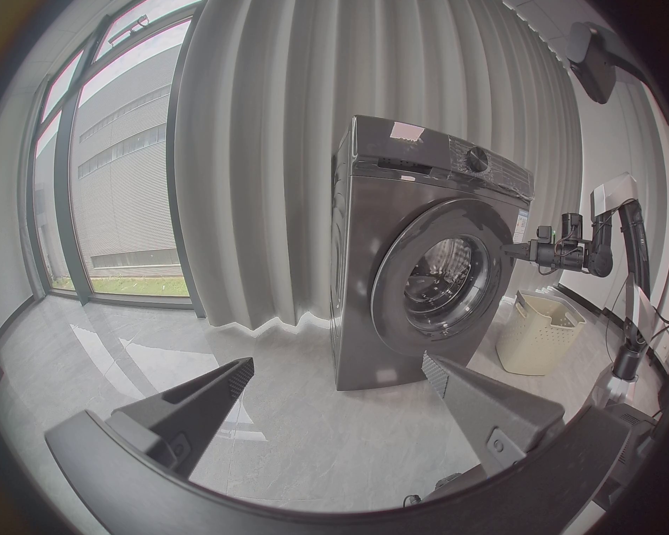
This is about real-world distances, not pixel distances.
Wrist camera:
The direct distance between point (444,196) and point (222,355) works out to 40.4 in.
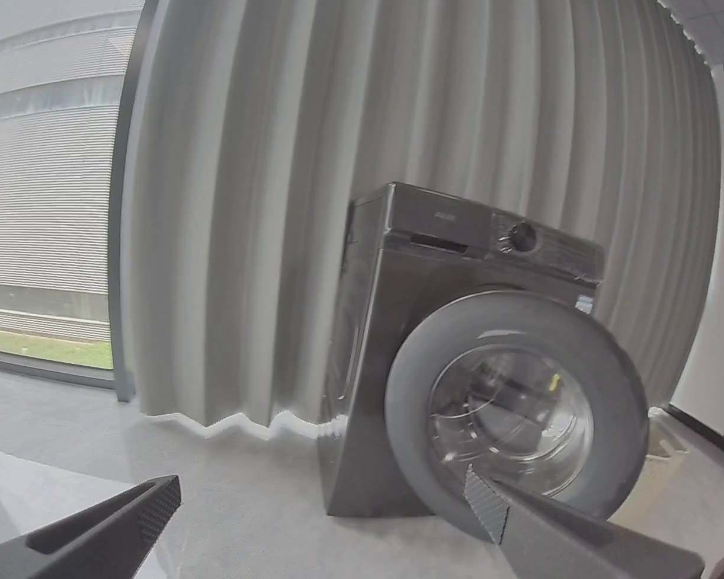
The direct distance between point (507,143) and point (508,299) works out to 32.4 in.
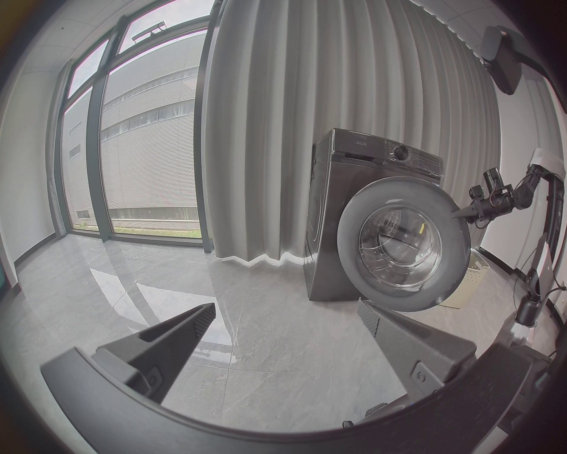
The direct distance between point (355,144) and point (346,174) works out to 4.6 in.
